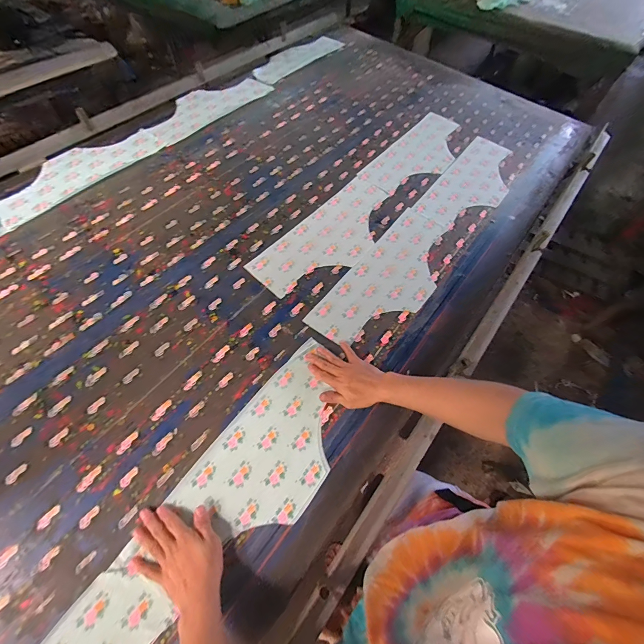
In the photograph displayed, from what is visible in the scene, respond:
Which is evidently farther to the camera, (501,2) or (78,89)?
(501,2)

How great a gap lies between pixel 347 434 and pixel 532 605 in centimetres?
40.0

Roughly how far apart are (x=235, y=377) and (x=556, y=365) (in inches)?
66.55

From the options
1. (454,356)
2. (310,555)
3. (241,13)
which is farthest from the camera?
(241,13)

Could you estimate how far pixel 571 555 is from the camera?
0.236 metres

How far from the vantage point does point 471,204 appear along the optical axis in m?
0.940

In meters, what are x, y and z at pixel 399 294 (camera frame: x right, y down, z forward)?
(0.189, -0.067, 0.777)

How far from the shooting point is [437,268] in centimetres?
82.2

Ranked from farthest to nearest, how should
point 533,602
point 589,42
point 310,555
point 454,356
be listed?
point 589,42, point 454,356, point 310,555, point 533,602

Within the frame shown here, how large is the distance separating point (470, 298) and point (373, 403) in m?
0.413

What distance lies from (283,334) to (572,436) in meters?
0.525

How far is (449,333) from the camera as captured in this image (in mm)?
806

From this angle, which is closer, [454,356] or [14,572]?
[14,572]

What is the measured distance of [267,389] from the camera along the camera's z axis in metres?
0.648

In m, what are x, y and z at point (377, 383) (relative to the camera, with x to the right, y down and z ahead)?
(0.102, 0.115, 0.590)

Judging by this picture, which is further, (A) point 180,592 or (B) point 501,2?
(B) point 501,2

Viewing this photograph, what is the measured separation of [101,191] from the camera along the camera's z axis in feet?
2.905

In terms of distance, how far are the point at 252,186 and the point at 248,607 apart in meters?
0.945

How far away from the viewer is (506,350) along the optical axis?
67.49 inches

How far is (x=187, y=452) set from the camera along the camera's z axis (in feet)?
1.904

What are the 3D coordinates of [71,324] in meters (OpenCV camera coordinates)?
(-0.543, 0.005, 0.689)

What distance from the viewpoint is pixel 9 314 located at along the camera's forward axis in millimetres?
692

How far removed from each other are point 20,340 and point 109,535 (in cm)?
44.6
